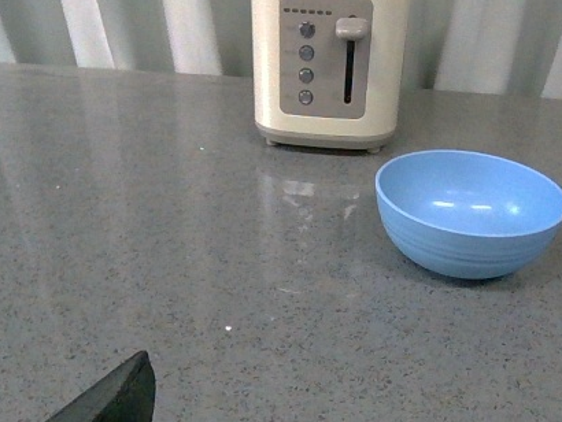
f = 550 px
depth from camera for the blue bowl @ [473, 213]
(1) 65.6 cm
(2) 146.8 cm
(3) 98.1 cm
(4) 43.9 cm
4

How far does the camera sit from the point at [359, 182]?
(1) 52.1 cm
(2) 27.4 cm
1

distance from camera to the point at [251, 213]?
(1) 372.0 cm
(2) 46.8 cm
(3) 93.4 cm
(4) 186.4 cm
2

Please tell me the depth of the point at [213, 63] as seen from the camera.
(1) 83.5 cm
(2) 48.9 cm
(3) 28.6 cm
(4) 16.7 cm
1

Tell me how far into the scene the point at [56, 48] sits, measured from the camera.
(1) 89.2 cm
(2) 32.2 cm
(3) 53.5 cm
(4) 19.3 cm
1

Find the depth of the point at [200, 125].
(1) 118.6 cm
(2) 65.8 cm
2

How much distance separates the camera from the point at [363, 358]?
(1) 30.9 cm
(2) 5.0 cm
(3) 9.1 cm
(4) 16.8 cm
1

